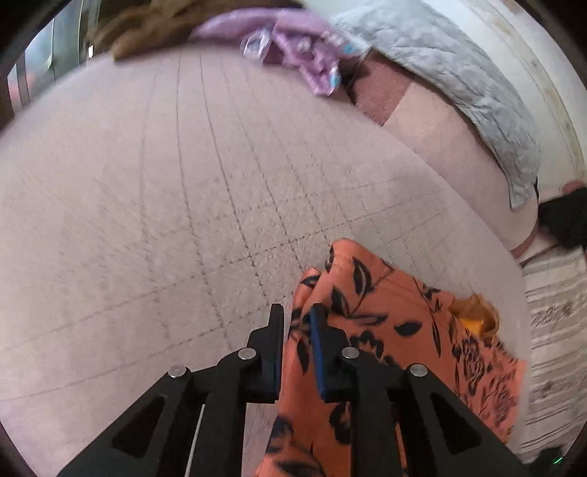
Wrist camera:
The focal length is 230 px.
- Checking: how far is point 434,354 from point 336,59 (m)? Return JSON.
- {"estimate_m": 0.430}
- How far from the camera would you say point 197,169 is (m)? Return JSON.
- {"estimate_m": 0.167}
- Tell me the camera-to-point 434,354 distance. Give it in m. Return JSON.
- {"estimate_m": 0.138}
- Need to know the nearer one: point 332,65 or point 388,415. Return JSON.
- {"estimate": "point 388,415"}
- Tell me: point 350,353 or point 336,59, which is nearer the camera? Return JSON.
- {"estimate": "point 350,353"}
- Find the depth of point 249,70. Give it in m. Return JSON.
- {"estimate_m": 0.275}
